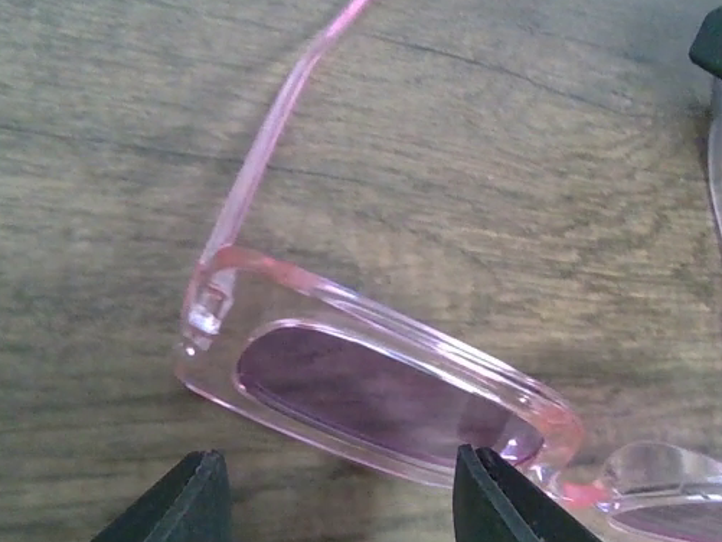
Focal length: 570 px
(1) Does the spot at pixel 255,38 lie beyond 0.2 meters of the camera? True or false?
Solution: false
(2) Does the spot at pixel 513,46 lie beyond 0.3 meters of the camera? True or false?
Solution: false
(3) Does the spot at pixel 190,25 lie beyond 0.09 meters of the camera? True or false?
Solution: true
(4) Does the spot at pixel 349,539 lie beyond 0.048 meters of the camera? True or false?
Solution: true
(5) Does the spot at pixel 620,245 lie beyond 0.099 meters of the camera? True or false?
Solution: true
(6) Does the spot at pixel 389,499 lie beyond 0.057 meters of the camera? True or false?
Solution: true
